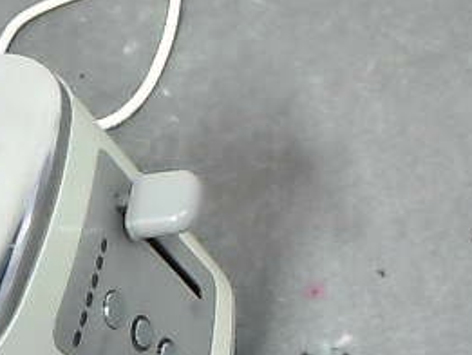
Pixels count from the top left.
Edge to edge, the grey lever button spans 3 centimetres.
